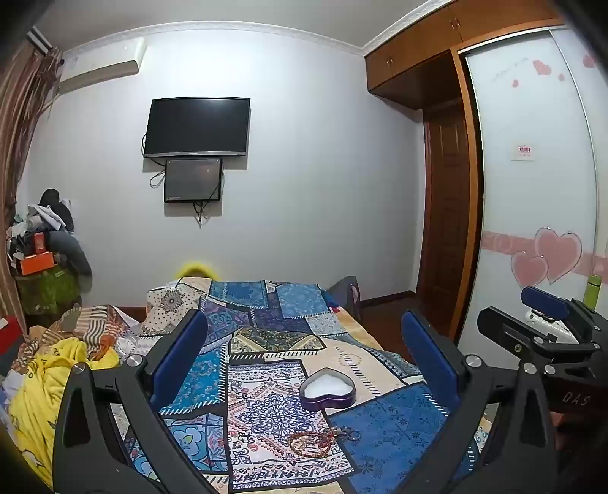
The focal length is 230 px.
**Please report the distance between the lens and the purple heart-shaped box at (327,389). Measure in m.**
0.367

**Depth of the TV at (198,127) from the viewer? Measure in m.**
1.304

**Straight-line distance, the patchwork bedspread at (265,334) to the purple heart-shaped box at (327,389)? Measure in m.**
0.260

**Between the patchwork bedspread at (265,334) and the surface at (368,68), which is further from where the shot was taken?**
surface at (368,68)

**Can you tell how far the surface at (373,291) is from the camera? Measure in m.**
2.140

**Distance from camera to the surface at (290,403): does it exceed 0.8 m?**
no

